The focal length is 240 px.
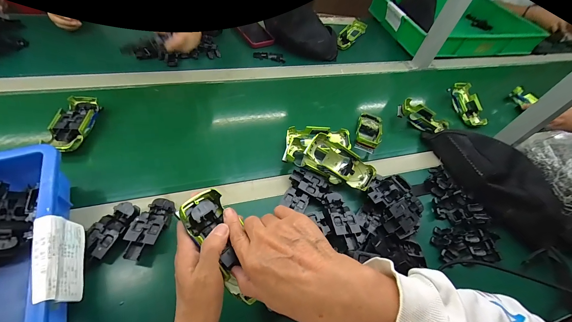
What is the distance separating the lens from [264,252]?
0.22 meters

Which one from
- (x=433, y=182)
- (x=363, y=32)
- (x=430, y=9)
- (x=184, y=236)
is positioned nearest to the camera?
(x=184, y=236)

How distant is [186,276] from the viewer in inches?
9.53

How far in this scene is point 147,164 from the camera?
540 millimetres

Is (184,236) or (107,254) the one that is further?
(107,254)

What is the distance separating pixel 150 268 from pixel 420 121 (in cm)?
62.9

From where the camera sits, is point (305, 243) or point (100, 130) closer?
point (305, 243)

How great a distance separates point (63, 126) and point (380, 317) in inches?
22.73

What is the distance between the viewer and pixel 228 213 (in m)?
0.28

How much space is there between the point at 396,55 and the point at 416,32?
0.08m

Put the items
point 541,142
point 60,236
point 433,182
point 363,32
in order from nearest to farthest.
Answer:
1. point 60,236
2. point 433,182
3. point 541,142
4. point 363,32

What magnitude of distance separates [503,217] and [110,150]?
30.69 inches

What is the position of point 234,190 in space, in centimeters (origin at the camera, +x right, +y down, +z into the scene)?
(-9.3, 5.4, 43.6)

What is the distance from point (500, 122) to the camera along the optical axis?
2.412 feet

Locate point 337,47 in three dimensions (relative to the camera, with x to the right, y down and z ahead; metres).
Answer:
(0.169, -0.370, 0.788)

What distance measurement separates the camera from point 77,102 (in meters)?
0.49

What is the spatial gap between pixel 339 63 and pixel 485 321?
2.282 ft

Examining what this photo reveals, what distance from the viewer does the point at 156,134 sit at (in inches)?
22.04

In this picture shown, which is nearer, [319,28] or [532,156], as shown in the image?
[532,156]

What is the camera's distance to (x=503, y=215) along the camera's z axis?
449 mm

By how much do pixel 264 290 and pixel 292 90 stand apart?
1.685 feet

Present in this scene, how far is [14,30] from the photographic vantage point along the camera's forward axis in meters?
0.62

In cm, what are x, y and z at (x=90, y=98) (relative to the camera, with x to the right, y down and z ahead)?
(-40.1, -12.9, 49.7)
